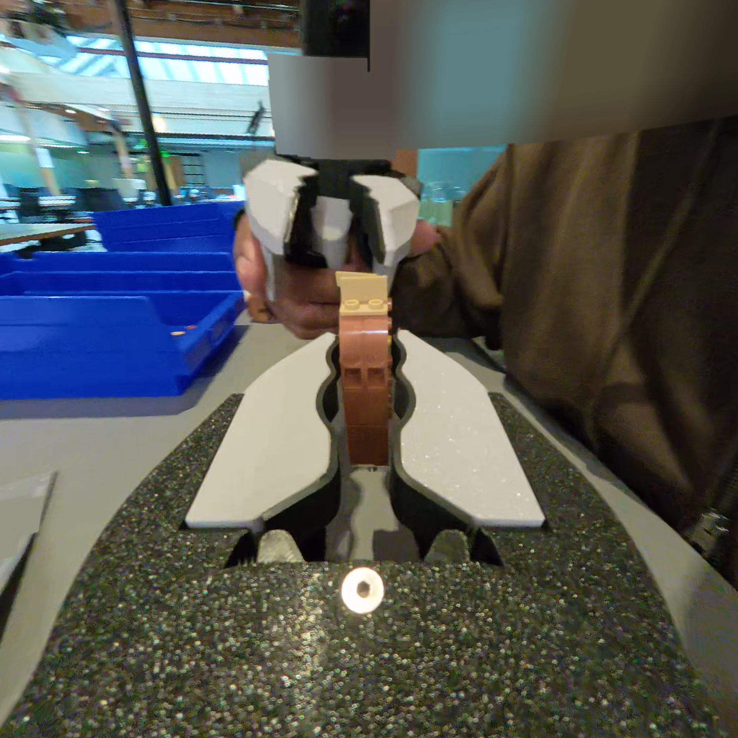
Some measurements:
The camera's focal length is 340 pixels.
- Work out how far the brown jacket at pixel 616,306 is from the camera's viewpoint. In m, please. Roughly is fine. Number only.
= 0.22
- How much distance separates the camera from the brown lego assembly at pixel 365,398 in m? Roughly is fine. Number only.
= 0.12
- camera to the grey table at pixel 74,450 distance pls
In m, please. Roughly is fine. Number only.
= 0.26
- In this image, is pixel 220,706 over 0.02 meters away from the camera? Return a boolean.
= true
